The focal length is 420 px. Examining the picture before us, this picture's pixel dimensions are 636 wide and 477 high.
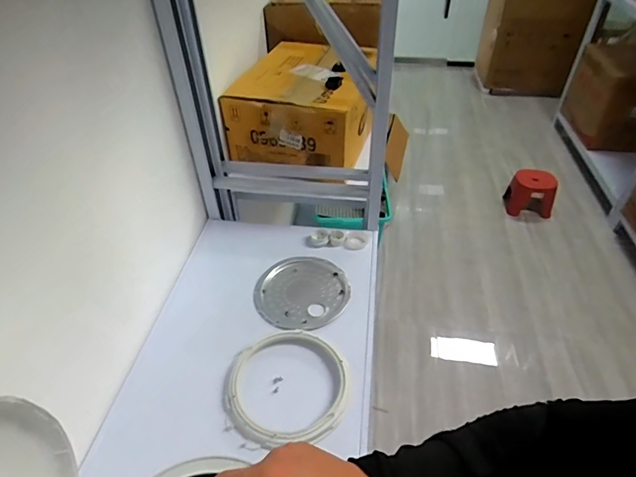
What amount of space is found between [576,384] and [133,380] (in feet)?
5.954

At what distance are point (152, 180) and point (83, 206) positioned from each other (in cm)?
13.0

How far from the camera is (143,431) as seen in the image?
740 millimetres

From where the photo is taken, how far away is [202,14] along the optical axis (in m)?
0.935

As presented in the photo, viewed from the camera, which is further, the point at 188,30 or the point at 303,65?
the point at 303,65

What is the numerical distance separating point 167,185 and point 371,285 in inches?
17.94

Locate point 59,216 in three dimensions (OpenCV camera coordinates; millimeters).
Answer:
(-448, -38, 730)

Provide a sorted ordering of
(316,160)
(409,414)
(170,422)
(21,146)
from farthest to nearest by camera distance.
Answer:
1. (409,414)
2. (316,160)
3. (170,422)
4. (21,146)

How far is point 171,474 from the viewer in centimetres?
43.0

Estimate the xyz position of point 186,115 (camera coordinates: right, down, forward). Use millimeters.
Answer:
(-268, -249, 855)

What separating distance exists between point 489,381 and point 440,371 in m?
0.225

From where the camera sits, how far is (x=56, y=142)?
72.4 cm

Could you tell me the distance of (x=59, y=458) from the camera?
1.242 ft

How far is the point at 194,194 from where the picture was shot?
0.949 metres

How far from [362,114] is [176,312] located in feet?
2.188

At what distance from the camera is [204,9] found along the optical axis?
924mm

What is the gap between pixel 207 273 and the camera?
0.870 metres

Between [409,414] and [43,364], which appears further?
[409,414]

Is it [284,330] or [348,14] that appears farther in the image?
[348,14]

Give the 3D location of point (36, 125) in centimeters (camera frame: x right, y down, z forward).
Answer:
(-46.8, -18.8, 70.0)

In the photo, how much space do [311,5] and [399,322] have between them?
1.473 m

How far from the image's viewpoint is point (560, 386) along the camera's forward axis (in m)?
1.790

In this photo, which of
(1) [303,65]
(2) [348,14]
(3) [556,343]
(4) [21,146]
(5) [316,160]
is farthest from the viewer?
(3) [556,343]
